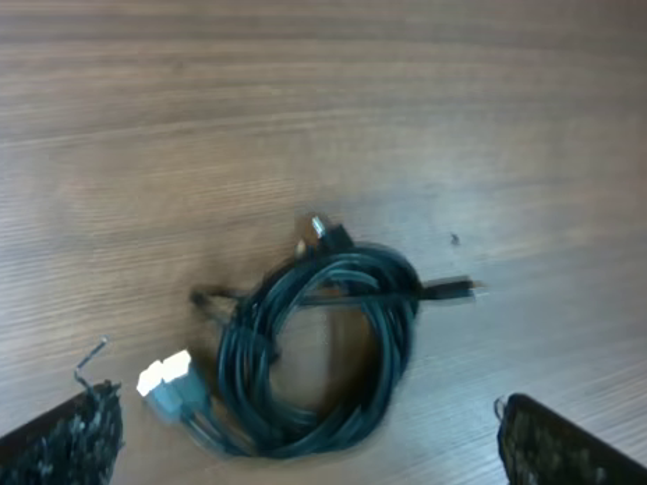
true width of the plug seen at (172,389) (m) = 0.032
